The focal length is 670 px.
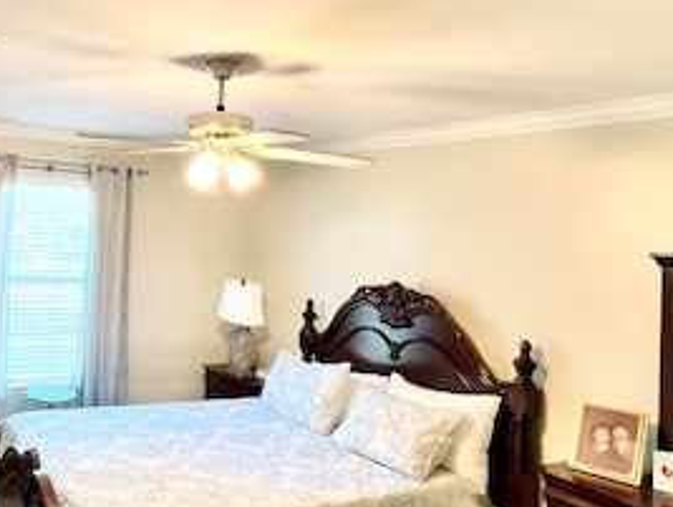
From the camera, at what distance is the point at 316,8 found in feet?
6.86

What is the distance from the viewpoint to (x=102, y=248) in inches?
189

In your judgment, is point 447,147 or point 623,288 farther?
point 447,147

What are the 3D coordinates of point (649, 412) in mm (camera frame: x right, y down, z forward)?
(1247, 654, 3441)

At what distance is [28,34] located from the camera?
2.23 meters

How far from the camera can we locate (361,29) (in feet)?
7.56

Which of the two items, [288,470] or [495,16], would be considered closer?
[495,16]

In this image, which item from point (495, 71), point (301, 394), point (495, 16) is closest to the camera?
point (495, 16)

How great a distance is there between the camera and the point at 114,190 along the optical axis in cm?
485

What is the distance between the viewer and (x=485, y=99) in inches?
136

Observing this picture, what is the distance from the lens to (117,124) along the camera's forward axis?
166 inches

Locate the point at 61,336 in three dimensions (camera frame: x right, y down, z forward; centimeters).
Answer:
(-205, 63, 472)

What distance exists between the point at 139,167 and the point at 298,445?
2483 millimetres

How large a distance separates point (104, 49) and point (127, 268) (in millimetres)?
2750

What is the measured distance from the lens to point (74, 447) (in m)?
3.19

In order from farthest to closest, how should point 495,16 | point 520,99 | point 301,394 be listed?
1. point 301,394
2. point 520,99
3. point 495,16

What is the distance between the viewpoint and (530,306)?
12.7 ft

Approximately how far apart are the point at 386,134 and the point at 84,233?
7.49 ft

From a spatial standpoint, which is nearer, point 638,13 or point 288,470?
point 638,13

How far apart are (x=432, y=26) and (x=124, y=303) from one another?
135 inches

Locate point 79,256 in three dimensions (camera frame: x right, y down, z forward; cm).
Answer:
(-194, 3, 477)

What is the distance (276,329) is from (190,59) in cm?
311

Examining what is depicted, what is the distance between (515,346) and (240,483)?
5.50 feet
